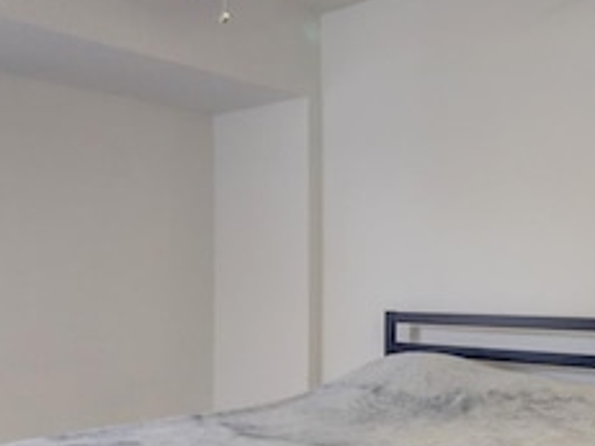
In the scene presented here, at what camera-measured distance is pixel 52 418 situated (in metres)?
4.11

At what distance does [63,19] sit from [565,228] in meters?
2.16

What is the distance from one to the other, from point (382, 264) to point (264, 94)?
109 centimetres

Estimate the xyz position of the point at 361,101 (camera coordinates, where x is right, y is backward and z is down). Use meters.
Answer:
(0.35, -4.06, -0.61)

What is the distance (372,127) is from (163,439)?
206 cm

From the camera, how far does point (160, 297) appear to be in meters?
4.57

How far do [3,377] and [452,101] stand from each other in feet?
8.10

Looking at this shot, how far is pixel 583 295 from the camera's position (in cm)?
301

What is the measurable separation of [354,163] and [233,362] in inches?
54.7

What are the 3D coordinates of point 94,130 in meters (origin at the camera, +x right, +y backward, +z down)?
(-1.00, -4.35, -0.46)

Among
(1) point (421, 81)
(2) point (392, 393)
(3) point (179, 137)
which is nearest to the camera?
(2) point (392, 393)

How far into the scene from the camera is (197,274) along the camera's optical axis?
472 centimetres

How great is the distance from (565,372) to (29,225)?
263 centimetres

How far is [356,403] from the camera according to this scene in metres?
2.98

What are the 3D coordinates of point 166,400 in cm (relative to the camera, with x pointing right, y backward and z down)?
(-70, -455, 100)

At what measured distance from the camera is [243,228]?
4.62 meters

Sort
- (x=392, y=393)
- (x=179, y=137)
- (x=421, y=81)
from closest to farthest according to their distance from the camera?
1. (x=392, y=393)
2. (x=421, y=81)
3. (x=179, y=137)

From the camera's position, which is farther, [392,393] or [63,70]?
[63,70]

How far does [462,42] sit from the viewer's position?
3.58 meters

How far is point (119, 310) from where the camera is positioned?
4.41 metres

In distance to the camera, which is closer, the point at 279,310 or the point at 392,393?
the point at 392,393

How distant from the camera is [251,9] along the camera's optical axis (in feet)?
13.2

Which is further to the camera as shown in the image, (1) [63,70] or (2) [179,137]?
(2) [179,137]
